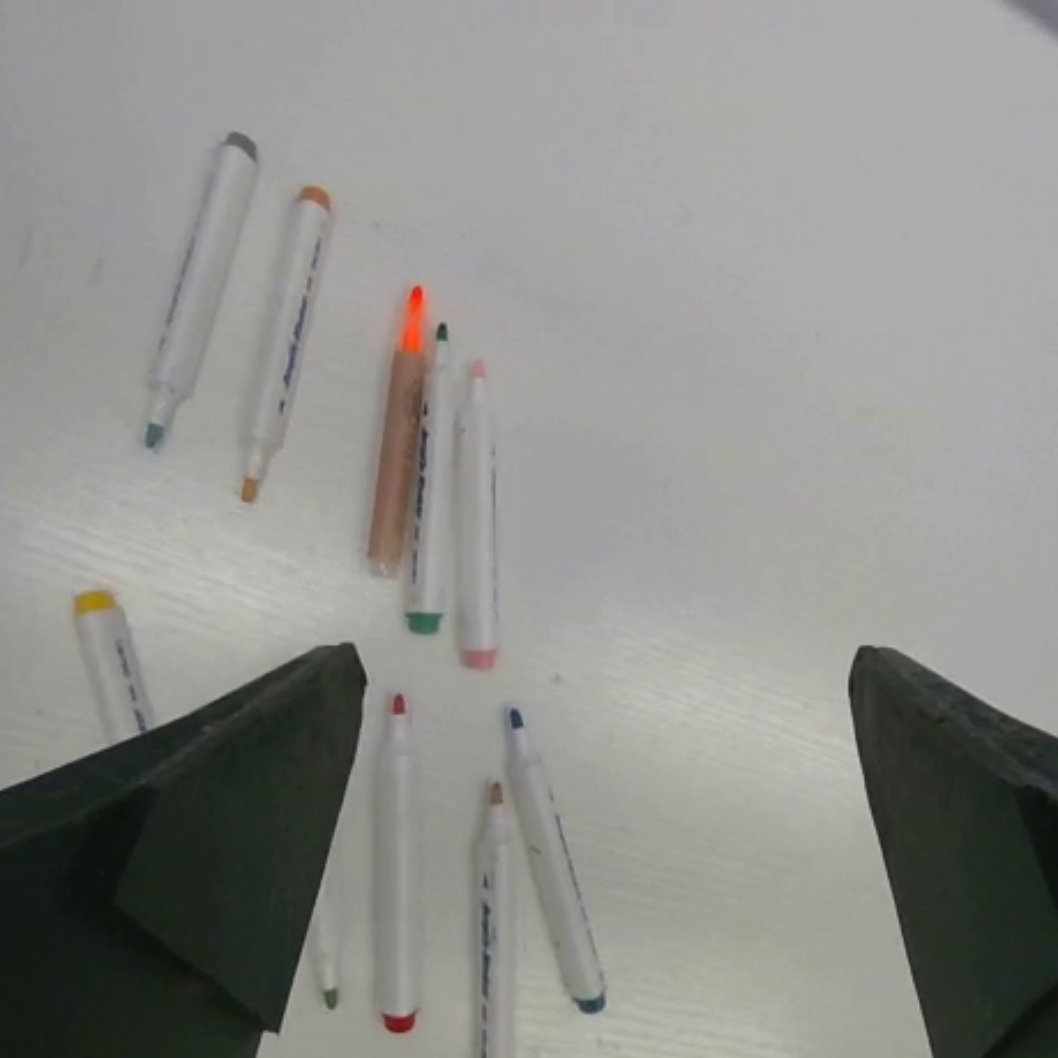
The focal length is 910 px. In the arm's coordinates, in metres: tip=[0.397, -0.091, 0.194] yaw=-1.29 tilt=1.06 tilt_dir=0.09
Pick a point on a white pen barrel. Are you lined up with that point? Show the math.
White pen barrel: at (109, 651)
Spot straight below the gripper: (452, 679)
Error right in the picture ~ -0.109 m
Error up in the picture ~ 0.009 m
Picture right, in the arm's axes = (cos(yaw), sin(yaw)) = (cos(-1.29), sin(-1.29)) = (0.277, -0.961)
Picture up, in the arm's axes = (-sin(yaw), cos(yaw)) = (0.961, 0.277)
Move = error right * picture right + error up * picture up = -0.109 * (0.277, -0.961) + 0.009 * (0.961, 0.277) = (-0.022, 0.107) m
Target = tip + move = (0.397, -0.091) + (-0.022, 0.107) = (0.375, 0.016) m
Length of the move = sqrt((-0.022)**2 + 0.107**2) = 0.109 m
Lined up (within 0.02 m)? 0.109 >= 0.02, so no
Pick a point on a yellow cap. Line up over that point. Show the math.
Yellow cap: at (88, 600)
Spot straight below the gripper: (452, 679)
Error right in the picture ~ -0.116 m
Error up in the picture ~ 0.024 m
Picture right, in the arm's axes = (cos(yaw), sin(yaw)) = (cos(-1.29), sin(-1.29)) = (0.277, -0.961)
Picture up, in the arm's axes = (-sin(yaw), cos(yaw)) = (0.961, 0.277)
Move = error right * picture right + error up * picture up = -0.116 * (0.277, -0.961) + 0.024 * (0.961, 0.277) = (-0.009, 0.118) m
Target = tip + move = (0.397, -0.091) + (-0.009, 0.118) = (0.388, 0.027) m
Length of the move = sqrt((-0.009)**2 + 0.118**2) = 0.118 m
Lined up to begin with (within 0.02 m)? 0.118 >= 0.02, so no
